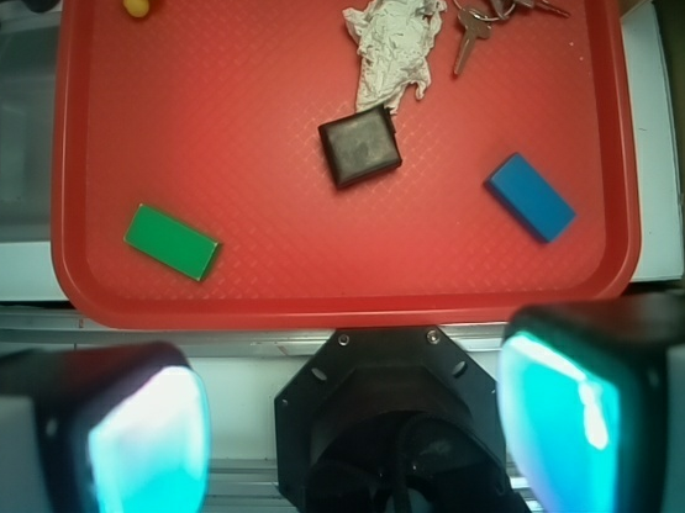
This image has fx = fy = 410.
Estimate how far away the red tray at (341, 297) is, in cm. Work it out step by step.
Actual size ≈ 39.3 cm
Edges: (54, 125), (630, 125)
Size in pixels = 630 − 54 = 576 px
Depth = focal length × actual size ÷ size in pixels = 410 × 39.3 ÷ 576 = 28.0 cm
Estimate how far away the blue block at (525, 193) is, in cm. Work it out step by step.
Actual size ≈ 6.2 cm
Edges: (499, 166), (562, 232)
Size in pixels = √((562 − 499)² + (232 − 166)²) = 91 px
Depth = focal length × actual size ÷ size in pixels = 410 × 6.2 ÷ 91 = 27.9 cm
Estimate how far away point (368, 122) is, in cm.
25.8
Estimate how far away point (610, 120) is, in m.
0.276
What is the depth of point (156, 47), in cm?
28.0
